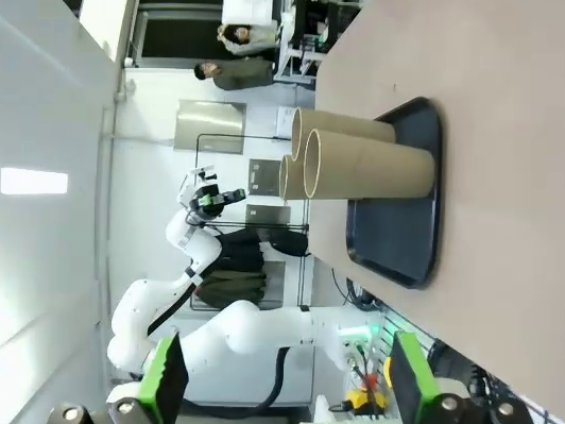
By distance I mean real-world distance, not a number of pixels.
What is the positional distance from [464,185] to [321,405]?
105.3 cm

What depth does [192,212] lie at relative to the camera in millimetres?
1036

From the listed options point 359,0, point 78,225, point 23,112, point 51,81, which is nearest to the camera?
point 23,112

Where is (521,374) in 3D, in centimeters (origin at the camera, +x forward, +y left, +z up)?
(27.6, -21.6, -14.1)

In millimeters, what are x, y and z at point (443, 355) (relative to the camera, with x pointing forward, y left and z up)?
(615, -290, -252)

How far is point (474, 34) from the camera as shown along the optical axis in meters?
0.377

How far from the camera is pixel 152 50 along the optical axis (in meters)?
4.363

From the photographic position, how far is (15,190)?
2.164 metres

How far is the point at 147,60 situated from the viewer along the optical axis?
4.316 m

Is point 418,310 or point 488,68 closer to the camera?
point 488,68

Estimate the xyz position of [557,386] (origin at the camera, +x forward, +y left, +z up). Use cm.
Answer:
(23.1, -22.4, -13.6)

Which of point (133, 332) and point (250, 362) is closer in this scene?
point (133, 332)

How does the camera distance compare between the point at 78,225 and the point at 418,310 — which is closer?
the point at 418,310

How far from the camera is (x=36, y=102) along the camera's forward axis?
2.364m

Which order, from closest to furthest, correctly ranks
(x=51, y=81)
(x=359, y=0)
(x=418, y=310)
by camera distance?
(x=418, y=310), (x=51, y=81), (x=359, y=0)

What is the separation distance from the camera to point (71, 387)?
2.938 meters

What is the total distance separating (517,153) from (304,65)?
10.918 ft

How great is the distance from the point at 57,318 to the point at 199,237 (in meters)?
2.505

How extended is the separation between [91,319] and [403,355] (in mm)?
4264

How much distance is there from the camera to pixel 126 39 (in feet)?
13.722

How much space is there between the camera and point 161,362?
11.6 centimetres

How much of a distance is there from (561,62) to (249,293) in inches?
158.22

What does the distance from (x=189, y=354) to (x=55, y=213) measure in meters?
2.591
